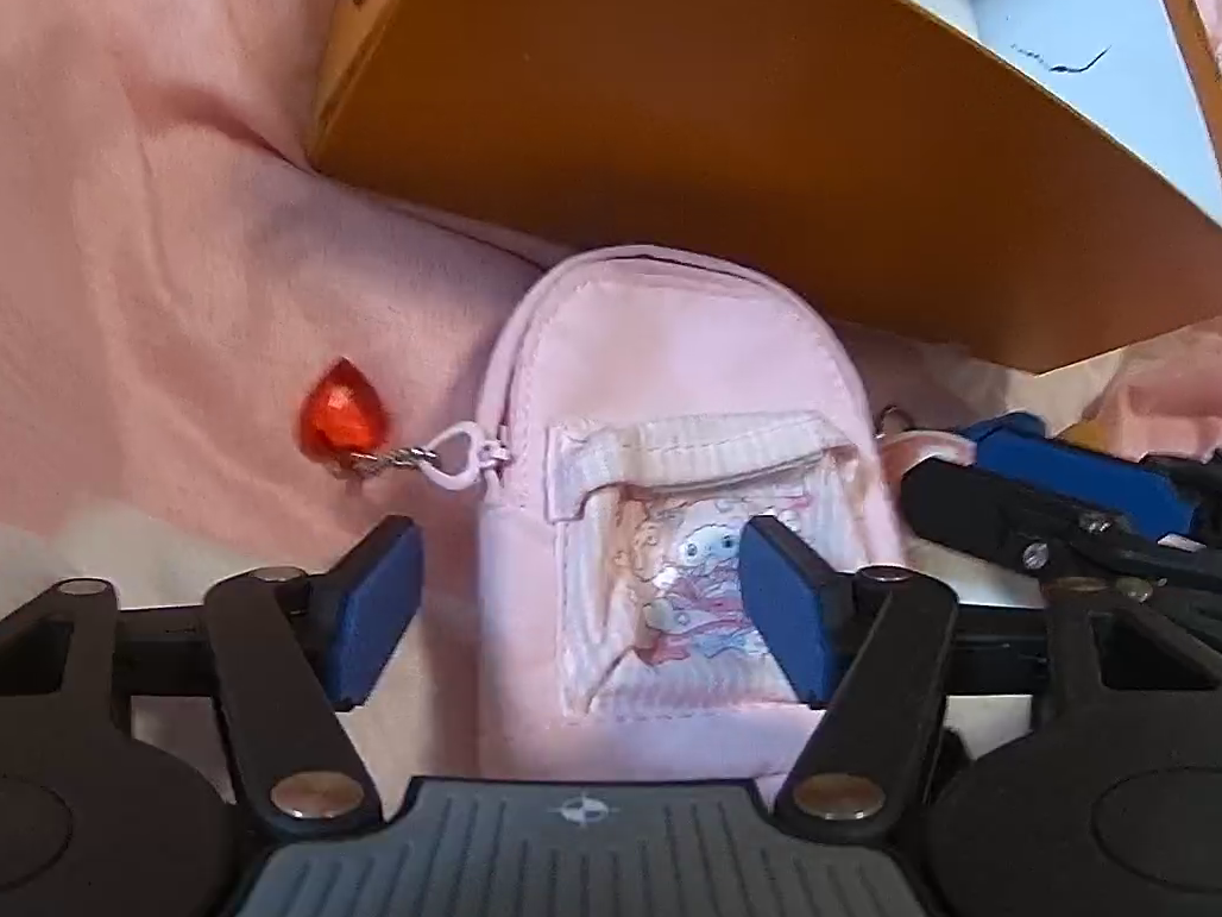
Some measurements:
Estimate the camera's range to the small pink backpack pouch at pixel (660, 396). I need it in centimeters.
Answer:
approx. 16.3 centimeters
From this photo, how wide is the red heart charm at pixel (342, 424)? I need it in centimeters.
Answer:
approx. 1.8 centimeters
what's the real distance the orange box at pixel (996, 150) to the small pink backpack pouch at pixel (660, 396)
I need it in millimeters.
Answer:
approx. 84 millimeters
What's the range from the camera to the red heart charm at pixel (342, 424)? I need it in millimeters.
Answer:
approx. 163 millimeters
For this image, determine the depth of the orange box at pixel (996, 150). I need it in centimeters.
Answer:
approx. 16.2 centimeters
